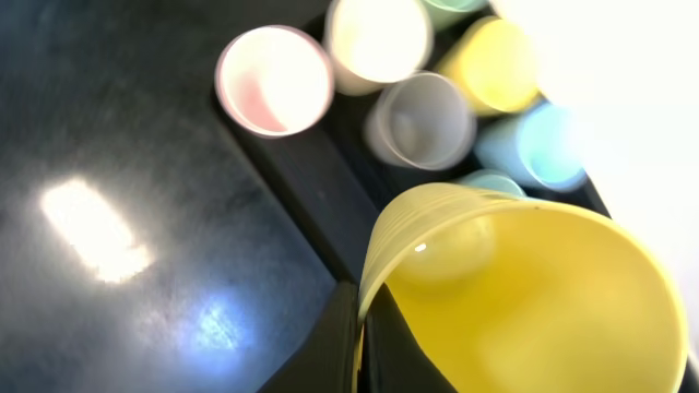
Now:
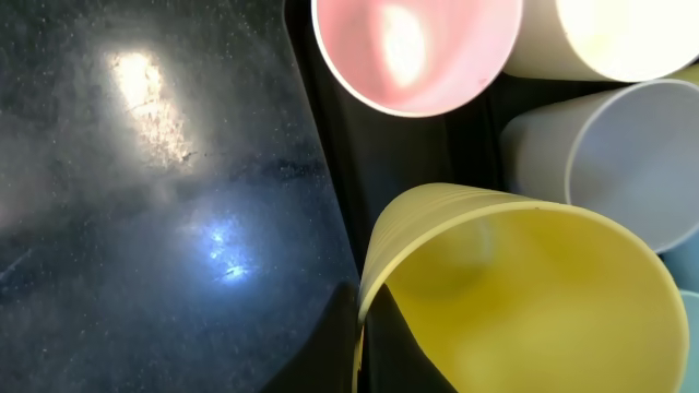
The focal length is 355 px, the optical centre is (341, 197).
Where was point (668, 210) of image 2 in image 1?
[453, 140]
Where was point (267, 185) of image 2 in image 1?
[231, 213]
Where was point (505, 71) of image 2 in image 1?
[349, 96]
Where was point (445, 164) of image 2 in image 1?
[339, 162]
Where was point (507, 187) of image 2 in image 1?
[381, 162]
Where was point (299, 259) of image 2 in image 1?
[269, 255]
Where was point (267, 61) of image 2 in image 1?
[206, 137]
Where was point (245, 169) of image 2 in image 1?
[213, 208]
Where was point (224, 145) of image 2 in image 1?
[195, 197]
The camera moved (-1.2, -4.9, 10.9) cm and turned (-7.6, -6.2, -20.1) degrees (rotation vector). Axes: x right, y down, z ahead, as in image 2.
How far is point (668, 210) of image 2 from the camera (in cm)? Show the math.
Match in image 1: (453, 140)
Lens distortion: small
Corrected for the turn = (453, 140) rotated by (7.6, 6.2, 20.1) degrees = (522, 140)
Parallax in x = 522 - 668 = -146 px
Pixels from centre = 522 - 341 = 181 px
Depth = (focal length * move right - pixels from centre * move ahead) / parallax = (355 * (-1.2) - 181 * 10.9) / (-146) = (-426 - 1972.9) / (-146) = -2398.9 / (-146) = 16.4 cm
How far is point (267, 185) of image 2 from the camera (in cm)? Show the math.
Match in image 1: (231, 213)
Lens distortion: small
Corrected for the turn = (231, 213) rotated by (7.6, 6.2, 20.1) degrees = (280, 135)
Parallax in y = 135 - 185 = -50 px
Pixels from centre = 135 - 197 = -62 px
Depth = (focal length * move down - pixels from centre * move ahead) / parallax = (355 * (-4.9) - (-62) * 10.9) / (-50) = (-1739.5 - (-675.8)) / (-50) = -1063.7 / (-50) = 21.3 cm
